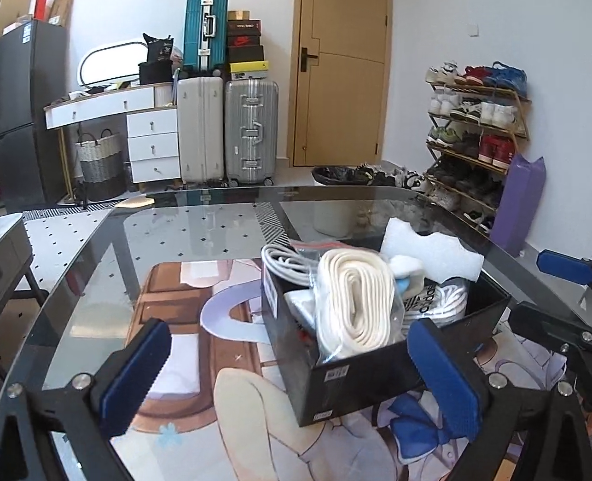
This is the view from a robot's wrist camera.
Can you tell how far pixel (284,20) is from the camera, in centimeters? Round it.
Its depth is about 177 cm.
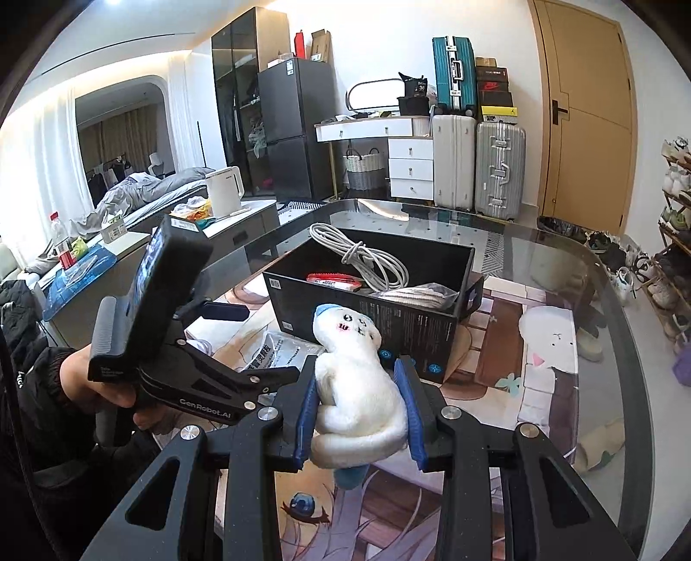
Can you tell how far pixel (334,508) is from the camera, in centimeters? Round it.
Its depth is about 13 cm.
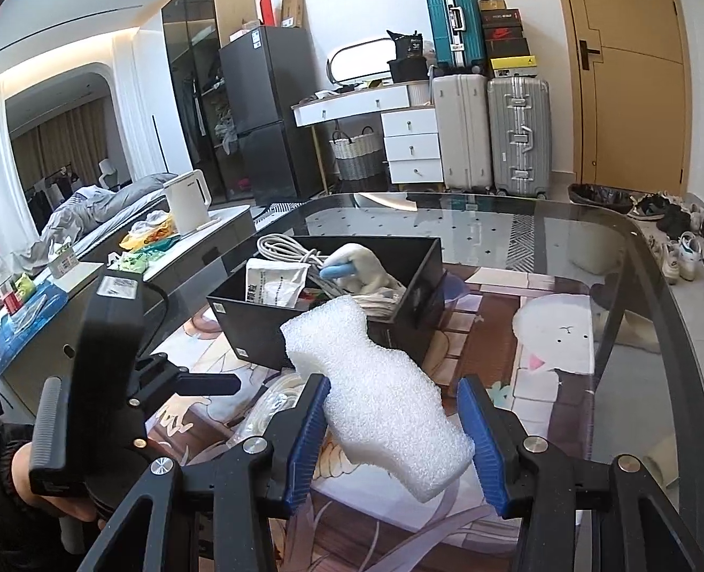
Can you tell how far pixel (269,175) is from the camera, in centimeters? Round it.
Its depth is about 243 cm.
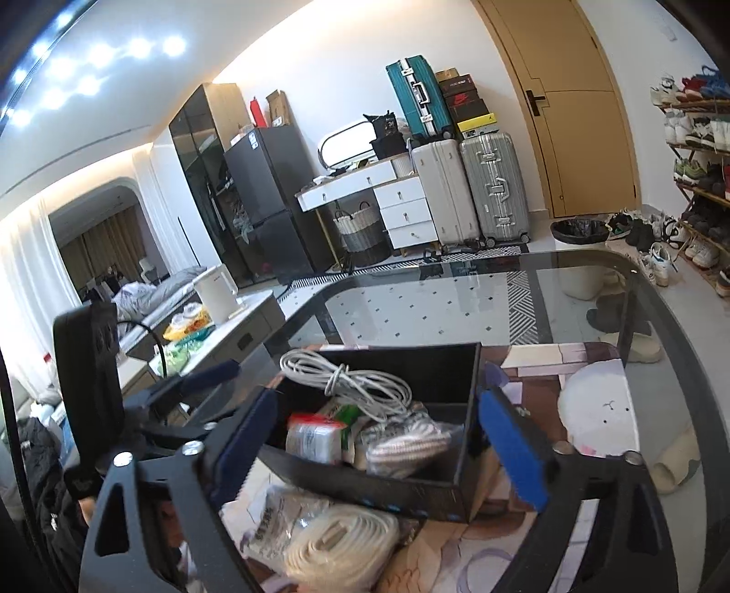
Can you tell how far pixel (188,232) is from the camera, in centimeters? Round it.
Its depth is about 273 cm.
